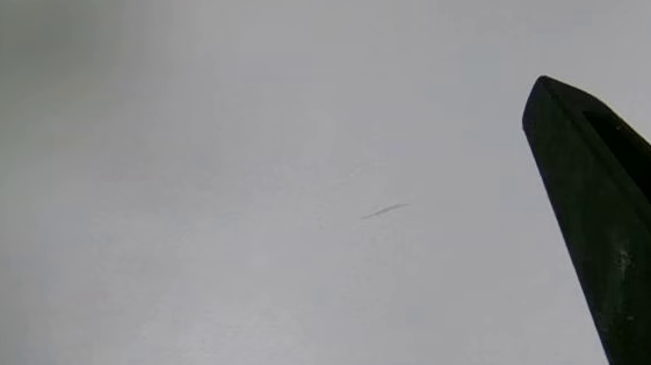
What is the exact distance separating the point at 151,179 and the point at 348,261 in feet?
0.32

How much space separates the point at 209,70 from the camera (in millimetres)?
329

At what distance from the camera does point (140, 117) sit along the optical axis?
0.32 m

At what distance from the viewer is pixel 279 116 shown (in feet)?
1.12

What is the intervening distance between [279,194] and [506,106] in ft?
0.39

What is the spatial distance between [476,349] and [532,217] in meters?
0.07

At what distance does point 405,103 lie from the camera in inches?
14.24

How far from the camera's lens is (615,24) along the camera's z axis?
0.40 m

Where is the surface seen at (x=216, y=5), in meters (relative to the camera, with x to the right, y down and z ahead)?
(-0.049, -0.079, 0.330)

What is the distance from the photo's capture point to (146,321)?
0.32 m

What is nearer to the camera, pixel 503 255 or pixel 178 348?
pixel 178 348

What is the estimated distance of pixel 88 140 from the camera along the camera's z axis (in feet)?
1.02

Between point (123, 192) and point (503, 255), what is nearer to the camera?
point (123, 192)

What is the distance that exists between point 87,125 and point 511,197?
0.20 m

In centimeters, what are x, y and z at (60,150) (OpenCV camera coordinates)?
(-11.3, -1.3, 30.7)

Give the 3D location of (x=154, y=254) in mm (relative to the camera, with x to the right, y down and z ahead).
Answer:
(-74, 31, 322)

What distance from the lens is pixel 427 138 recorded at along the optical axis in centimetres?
36.5

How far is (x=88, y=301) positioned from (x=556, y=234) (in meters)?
0.22

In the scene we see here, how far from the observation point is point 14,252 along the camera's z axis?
30.1 centimetres

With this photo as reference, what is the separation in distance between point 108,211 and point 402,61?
152 millimetres
